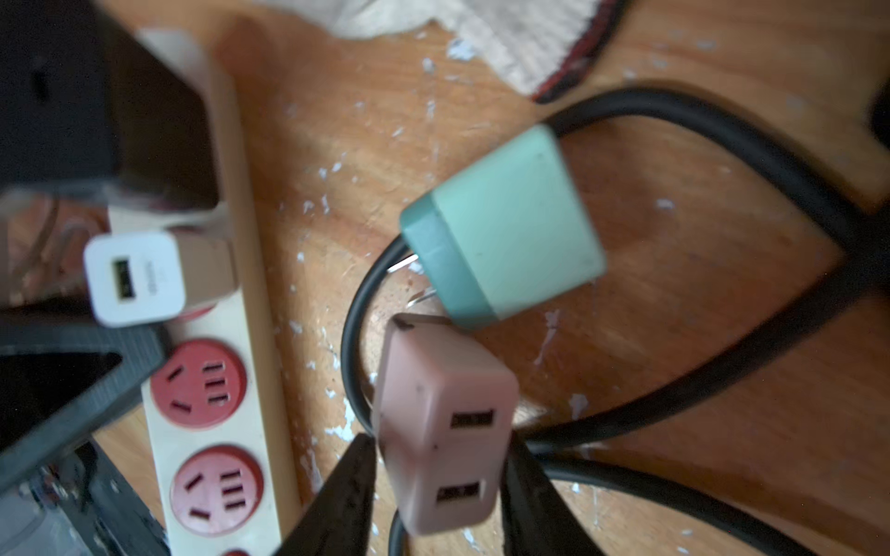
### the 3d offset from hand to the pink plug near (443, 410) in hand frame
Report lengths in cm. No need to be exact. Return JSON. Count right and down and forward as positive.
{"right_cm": 0, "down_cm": -3, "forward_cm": -1}

